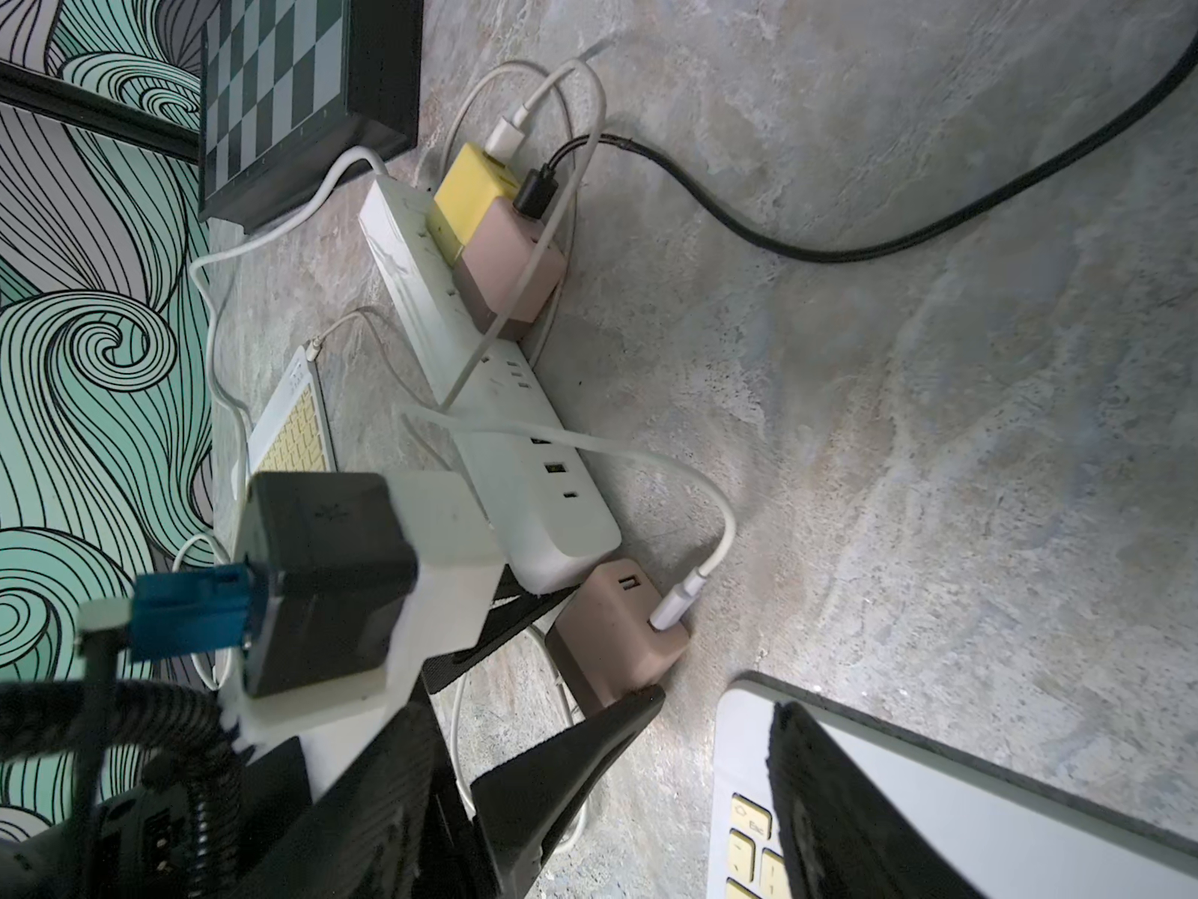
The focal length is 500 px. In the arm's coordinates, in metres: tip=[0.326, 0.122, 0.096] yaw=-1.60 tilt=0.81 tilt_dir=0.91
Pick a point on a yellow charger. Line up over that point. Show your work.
Yellow charger: at (472, 202)
Where the gripper would land: (781, 603)
Offset right in the image ≈ -0.137 m
Offset up in the image ≈ 0.154 m
Image right, in the arm's axes = (cos(yaw), sin(yaw)) = (cos(-1.60), sin(-1.60)) = (-0.029, -1.000)
Image up, in the arm's axes = (-sin(yaw), cos(yaw)) = (1.000, -0.029)
Move = offset right × image right + offset up × image up = -0.137 × (-0.029, -1.000) + 0.154 × (1.000, -0.029) = (0.158, 0.133) m
Target = tip + move = (0.326, 0.122) + (0.158, 0.133) = (0.484, 0.255) m
Length of the move = √(0.158² + 0.133²) = 0.207 m
Lined up to begin with (within 0.02 m)? 0.207 ≥ 0.02, so no
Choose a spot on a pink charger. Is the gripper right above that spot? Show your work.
Pink charger: at (617, 629)
Where the gripper would land: (781, 603)
Offset right in the image ≈ -0.053 m
Offset up in the image ≈ -0.015 m
Image right, in the arm's axes = (cos(yaw), sin(yaw)) = (cos(-1.60), sin(-1.60)) = (-0.029, -1.000)
Image up, in the arm's axes = (-sin(yaw), cos(yaw)) = (1.000, -0.029)
Move = offset right × image right + offset up × image up = -0.053 × (-0.029, -1.000) + (-0.015) × (1.000, -0.029) = (-0.013, 0.053) m
Target = tip + move = (0.326, 0.122) + (-0.013, 0.053) = (0.313, 0.175) m
Length of the move = √((-0.013)² + 0.053²) = 0.055 m
Lined up (within 0.02 m)? 0.055 ≥ 0.02, so no
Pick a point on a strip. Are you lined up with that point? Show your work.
Strip: at (450, 310)
Where the gripper would land: (781, 603)
Offset right in the image ≈ -0.140 m
Offset up in the image ≈ 0.106 m
Image right, in the arm's axes = (cos(yaw), sin(yaw)) = (cos(-1.60), sin(-1.60)) = (-0.029, -1.000)
Image up, in the arm's axes = (-sin(yaw), cos(yaw)) = (1.000, -0.029)
Move = offset right × image right + offset up × image up = -0.140 × (-0.029, -1.000) + 0.106 × (1.000, -0.029) = (0.110, 0.137) m
Target = tip + move = (0.326, 0.122) + (0.110, 0.137) = (0.436, 0.259) m
Length of the move = √(0.110² + 0.137²) = 0.176 m
Lined up (within 0.02 m)? 0.176 ≥ 0.02, so no
